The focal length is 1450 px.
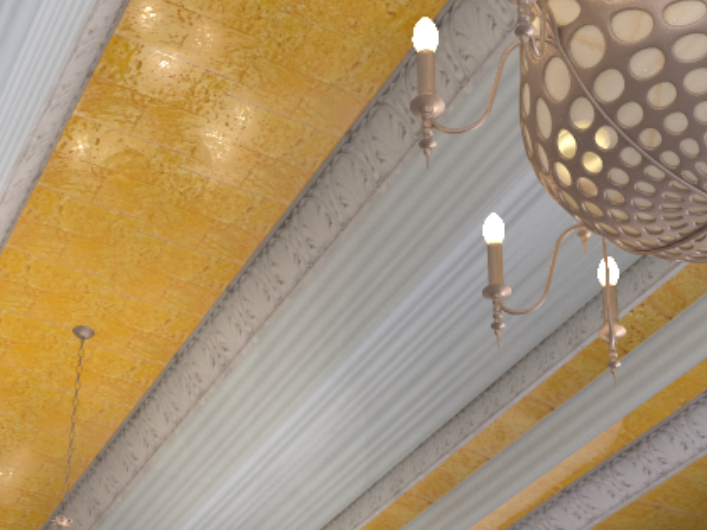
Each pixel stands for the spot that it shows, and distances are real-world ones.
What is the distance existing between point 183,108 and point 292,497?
204 centimetres

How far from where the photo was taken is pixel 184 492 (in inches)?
271

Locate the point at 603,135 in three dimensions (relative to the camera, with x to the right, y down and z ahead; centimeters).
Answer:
(40, -20, 240)

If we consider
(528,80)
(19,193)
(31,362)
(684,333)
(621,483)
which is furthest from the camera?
(31,362)

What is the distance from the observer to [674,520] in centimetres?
539

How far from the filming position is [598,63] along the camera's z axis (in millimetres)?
2356

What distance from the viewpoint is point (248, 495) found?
6.70m

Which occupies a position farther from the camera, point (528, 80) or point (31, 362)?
point (31, 362)

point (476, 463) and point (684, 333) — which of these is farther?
point (476, 463)

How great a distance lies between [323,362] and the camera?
19.1 ft

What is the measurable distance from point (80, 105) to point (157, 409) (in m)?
1.93

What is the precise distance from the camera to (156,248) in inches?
237

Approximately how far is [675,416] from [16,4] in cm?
245

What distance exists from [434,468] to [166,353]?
5.01 ft

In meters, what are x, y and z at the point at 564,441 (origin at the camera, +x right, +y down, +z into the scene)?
(0.77, 0.63, 5.22)

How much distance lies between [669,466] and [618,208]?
2.78m

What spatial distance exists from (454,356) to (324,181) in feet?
2.66

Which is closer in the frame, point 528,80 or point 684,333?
point 528,80

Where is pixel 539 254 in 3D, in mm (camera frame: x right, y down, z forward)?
(646, -30, 5123)

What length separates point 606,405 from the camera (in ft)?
16.5

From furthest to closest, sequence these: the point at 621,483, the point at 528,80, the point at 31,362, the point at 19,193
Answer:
1. the point at 31,362
2. the point at 19,193
3. the point at 621,483
4. the point at 528,80

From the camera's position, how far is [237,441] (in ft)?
21.1

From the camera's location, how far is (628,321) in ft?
16.0
